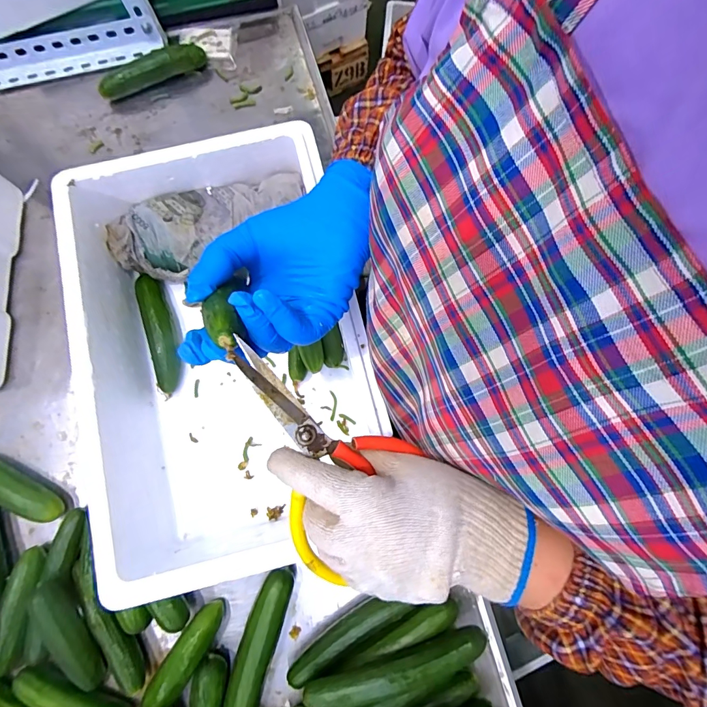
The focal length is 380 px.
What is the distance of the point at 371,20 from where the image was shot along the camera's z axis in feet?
4.298

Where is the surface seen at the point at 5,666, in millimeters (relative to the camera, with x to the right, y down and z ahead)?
(-353, 318, 389)

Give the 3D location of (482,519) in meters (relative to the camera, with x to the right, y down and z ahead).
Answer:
(0.075, 0.096, 0.220)

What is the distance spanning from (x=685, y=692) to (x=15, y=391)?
0.667 m

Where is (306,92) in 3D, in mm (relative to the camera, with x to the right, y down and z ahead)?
(-66, -371, 544)

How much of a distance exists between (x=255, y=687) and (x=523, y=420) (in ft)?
1.314

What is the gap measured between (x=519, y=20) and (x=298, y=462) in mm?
241

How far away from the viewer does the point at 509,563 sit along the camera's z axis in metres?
0.219

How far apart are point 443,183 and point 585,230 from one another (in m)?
0.072

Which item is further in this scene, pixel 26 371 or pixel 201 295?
pixel 26 371

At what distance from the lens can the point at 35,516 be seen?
1.362 feet

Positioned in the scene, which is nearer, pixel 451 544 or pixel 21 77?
pixel 451 544

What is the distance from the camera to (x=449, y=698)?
390mm

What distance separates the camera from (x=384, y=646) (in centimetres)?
39.5

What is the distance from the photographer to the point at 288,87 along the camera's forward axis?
1.782ft

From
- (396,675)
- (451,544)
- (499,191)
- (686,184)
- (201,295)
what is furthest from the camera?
(396,675)

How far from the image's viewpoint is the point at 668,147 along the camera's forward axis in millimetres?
126

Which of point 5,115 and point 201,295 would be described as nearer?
point 201,295

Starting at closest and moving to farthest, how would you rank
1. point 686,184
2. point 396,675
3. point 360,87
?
point 686,184
point 396,675
point 360,87

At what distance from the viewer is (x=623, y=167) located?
13.6cm

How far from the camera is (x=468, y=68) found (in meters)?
0.168

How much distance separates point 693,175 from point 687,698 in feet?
0.950

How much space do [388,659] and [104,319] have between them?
0.445 meters
